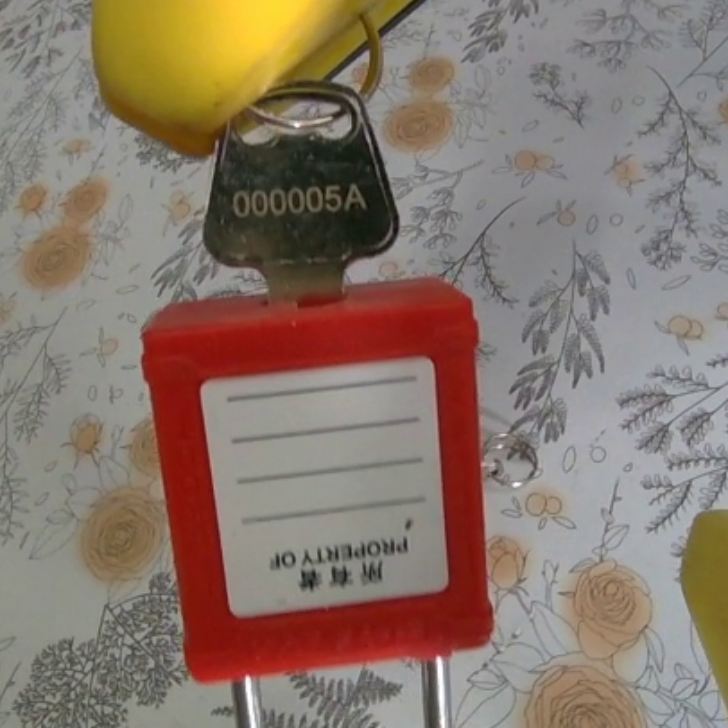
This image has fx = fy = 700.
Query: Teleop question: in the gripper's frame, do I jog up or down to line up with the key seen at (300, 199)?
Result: In the gripper frame, the vertical direction toward the key seen at (300, 199) is up.
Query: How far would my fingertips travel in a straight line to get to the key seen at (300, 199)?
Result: Around 4.7 cm to the key seen at (300, 199).
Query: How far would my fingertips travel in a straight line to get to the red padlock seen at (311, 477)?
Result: Around 1.8 cm to the red padlock seen at (311, 477).
